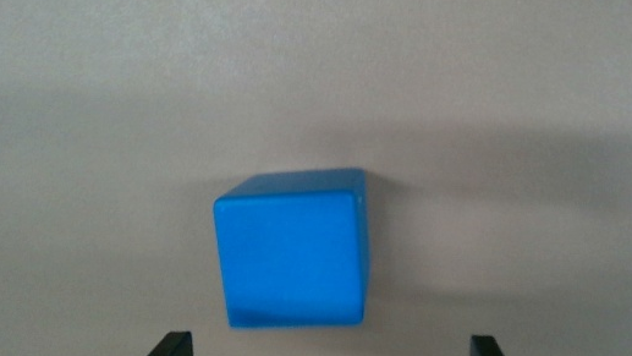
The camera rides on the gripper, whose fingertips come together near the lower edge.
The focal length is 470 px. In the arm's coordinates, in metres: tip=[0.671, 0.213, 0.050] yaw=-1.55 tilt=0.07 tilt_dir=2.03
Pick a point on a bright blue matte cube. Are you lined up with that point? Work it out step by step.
Bright blue matte cube: pixel (292, 250)
Going straight down, the gripper lands at: (350, 287)
Offset right in the picture: about -0.014 m
Offset up in the picture: about 0.034 m
Picture right, in the arm's axes = (cos(yaw), sin(yaw)) = (cos(-1.55), sin(-1.55)) = (0.021, -1.000)
Picture up, in the arm's axes = (-sin(yaw), cos(yaw)) = (1.000, 0.021)
Move = offset right * picture right + offset up * picture up = -0.014 * (0.021, -1.000) + 0.034 * (1.000, 0.021) = (0.034, 0.015) m
Target = tip + move = (0.671, 0.213) + (0.034, 0.015) = (0.705, 0.228) m
Length of the move = sqrt(0.034^2 + 0.015^2) = 0.037 m
Lined up (within 0.02 m)? 0.037 >= 0.02, so no
